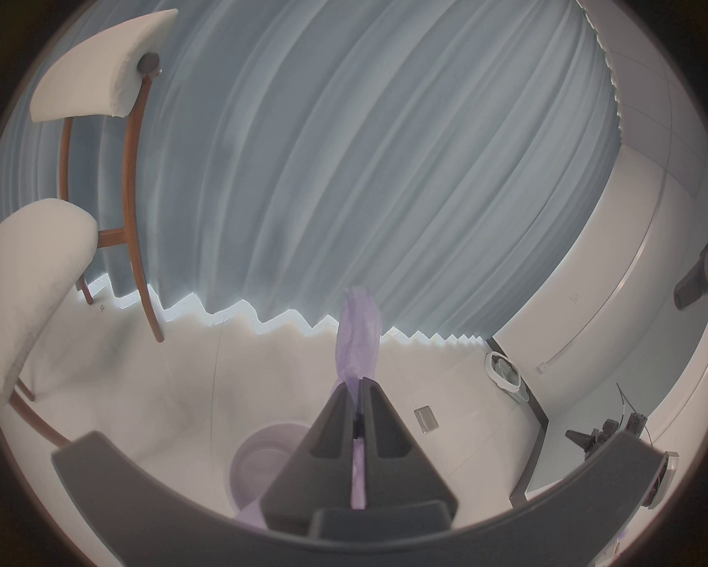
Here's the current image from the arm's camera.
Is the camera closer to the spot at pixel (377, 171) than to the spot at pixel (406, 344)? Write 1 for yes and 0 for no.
1

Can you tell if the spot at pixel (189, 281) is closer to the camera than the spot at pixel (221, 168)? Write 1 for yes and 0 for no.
0

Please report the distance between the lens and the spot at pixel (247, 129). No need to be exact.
12 inches

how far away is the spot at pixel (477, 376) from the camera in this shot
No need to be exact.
46 inches

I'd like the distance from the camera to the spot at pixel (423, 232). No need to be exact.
25 inches

